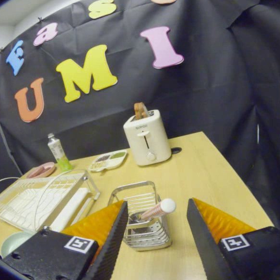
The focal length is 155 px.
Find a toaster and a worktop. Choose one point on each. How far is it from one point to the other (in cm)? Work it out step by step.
Toaster: at (147, 136), depth ≈ 45.7 cm
Worktop: at (182, 166), depth ≈ 43.6 cm
Offset across the image ≈ 14.2 cm
Depth offset = 45.7 - 43.6 = 2.1 cm
Straight-line distance = sqrt(offset across the image^2 + depth offset^2) = sqrt(14.2^2 + 2.1^2) = 14.4 cm
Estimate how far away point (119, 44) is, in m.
0.62
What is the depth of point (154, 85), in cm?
70.2
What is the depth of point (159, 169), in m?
0.46
